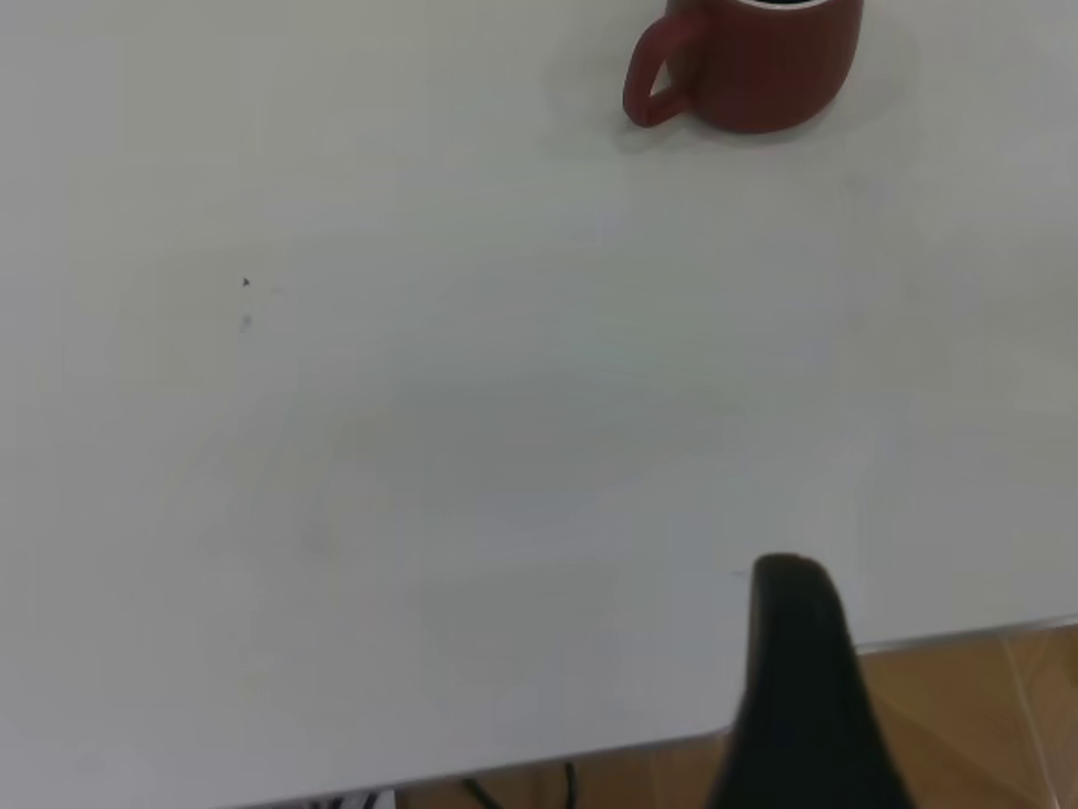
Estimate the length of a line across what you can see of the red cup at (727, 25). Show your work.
Physical span ~ 9.9 cm
Opposite edges: (651, 25), (859, 25)
Apparent span = 859 - 651 = 208 px
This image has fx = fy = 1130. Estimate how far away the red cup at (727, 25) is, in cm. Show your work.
Depth = focal length * physical span / apparent span = 1130 * 9.9 / 208 = 53.8 cm
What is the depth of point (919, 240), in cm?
55.2
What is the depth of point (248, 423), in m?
0.513
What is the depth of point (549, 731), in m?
0.456
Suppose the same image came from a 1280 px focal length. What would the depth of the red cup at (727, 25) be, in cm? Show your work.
Depth = focal length * physical span / apparent span = 1280 * 9.9 / 208 = 60.9 cm
